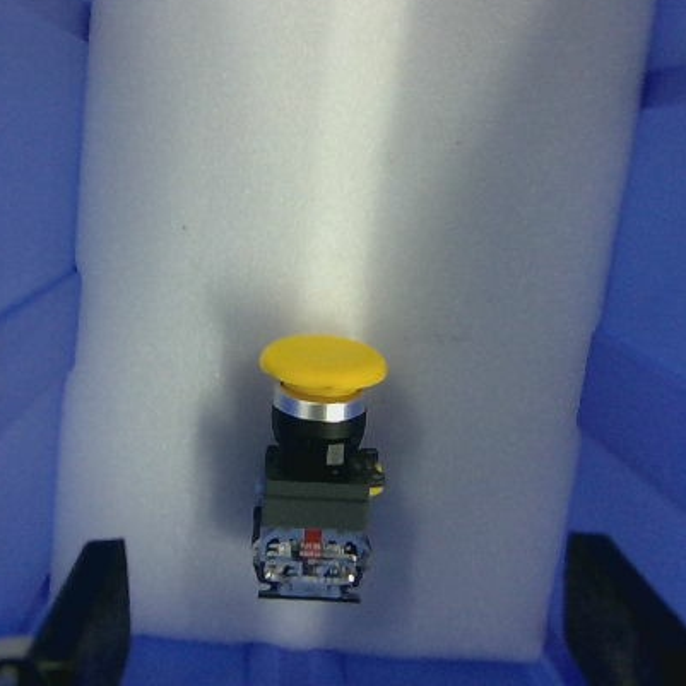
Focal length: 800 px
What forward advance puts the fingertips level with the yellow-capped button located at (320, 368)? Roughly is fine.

around 8 centimeters

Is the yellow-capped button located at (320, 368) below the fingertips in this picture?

no

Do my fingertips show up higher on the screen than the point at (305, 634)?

yes

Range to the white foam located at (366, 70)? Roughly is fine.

around 25 centimeters

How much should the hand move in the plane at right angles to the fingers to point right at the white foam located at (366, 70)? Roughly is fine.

right by 1 centimeter and up by 11 centimeters

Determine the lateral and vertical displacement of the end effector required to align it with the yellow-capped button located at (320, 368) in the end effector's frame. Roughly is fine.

left by 0 centimeters and up by 2 centimeters

